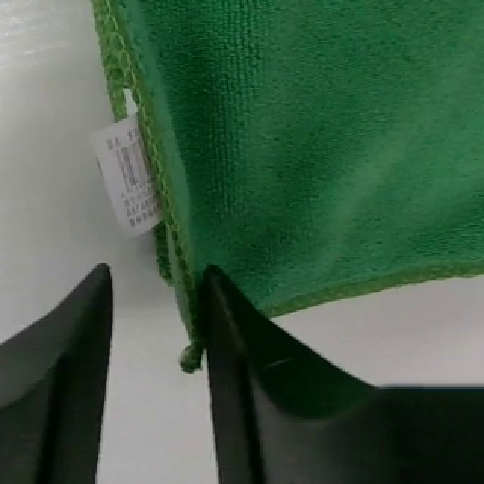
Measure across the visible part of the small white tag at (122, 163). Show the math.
Physical size ≈ 2.7 cm
Endpoints: (113, 123), (139, 235)
Size in pixels = sqrt((139 - 113)^2 + (235 - 123)^2) = 115 px
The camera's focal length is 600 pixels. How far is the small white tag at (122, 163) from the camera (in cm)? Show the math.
Distance from the camera = focal length * physical size / size in pixels = 600 * 2.7 / 115 = 14.1 cm
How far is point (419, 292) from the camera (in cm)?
18.2
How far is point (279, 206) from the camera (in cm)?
15.6
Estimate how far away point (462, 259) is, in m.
0.170
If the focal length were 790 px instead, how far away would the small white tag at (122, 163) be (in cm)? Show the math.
Distance from the camera = focal length * physical size / size in pixels = 790 * 2.7 / 115 = 18.5 cm
